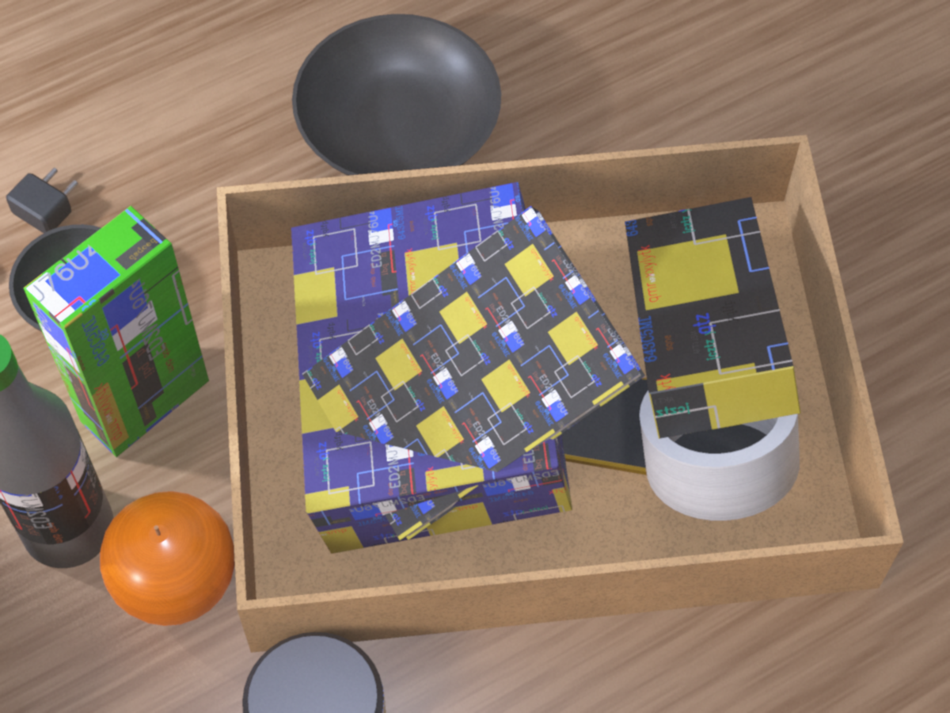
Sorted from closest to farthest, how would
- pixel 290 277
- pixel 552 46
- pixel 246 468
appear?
1. pixel 246 468
2. pixel 290 277
3. pixel 552 46

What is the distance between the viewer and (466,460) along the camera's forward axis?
43.10 inches

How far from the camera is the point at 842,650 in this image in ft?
3.740

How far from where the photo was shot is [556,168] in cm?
122.9

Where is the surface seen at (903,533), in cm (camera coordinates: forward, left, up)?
(117.8, -27.7, -11.5)

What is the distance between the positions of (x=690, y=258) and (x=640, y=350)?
0.079m

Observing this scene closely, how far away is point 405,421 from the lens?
1.110 metres

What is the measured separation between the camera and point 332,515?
1.104 m

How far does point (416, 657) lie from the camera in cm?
113.7

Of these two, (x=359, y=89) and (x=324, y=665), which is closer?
(x=324, y=665)

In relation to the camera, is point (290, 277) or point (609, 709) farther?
point (290, 277)

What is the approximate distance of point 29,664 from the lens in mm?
1135

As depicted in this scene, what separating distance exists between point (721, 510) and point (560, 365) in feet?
0.473

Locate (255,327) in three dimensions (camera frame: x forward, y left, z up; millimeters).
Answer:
(1247, 150, 20)

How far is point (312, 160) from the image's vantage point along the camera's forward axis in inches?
51.82

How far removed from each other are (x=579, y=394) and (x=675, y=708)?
0.209 meters

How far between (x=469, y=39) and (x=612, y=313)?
23.6cm
